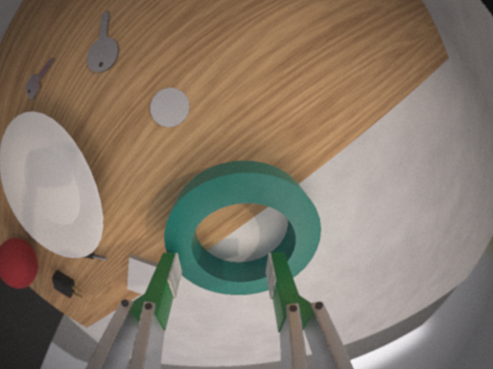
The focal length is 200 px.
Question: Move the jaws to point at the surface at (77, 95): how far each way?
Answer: 10.7 cm to the left, then 12.6 cm up

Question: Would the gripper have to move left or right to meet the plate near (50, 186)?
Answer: left

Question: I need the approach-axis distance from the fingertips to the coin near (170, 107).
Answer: 2.5 cm

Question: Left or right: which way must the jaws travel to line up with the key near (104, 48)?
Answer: left

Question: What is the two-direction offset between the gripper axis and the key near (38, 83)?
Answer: 14.8 cm to the left, then 14.8 cm up

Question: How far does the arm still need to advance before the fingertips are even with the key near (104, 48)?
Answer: 2.1 cm

